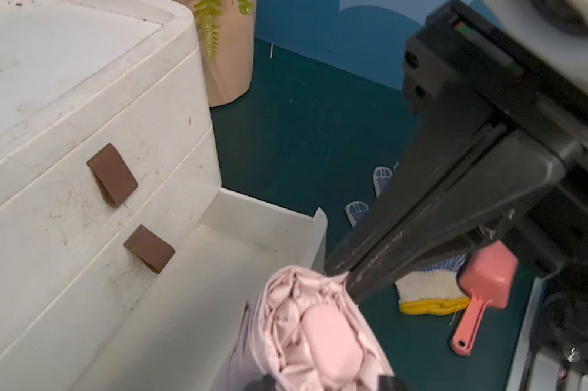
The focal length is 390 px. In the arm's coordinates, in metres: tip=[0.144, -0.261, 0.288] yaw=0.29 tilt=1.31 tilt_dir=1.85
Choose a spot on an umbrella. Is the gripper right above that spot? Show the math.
Umbrella: pixel (324, 341)
Spot straight below the gripper: (326, 383)
Gap right in the image ≈ -0.001 m
Gap up in the image ≈ 0.009 m
Image right, in the arm's axes = (cos(yaw), sin(yaw)) = (cos(0.29), sin(0.29)) = (0.958, 0.286)
Image up, in the arm's axes = (-sin(yaw), cos(yaw)) = (-0.286, 0.958)
Move = gap right * image right + gap up * image up = -0.001 * (0.958, 0.286) + 0.009 * (-0.286, 0.958) = (-0.004, 0.008) m
Goal = tip + move = (0.144, -0.261) + (-0.004, 0.008) = (0.140, -0.253) m
Length of the move = sqrt((-0.004)^2 + 0.008^2) = 0.009 m
Lined up (within 0.02 m)? 0.009 < 0.02, so yes
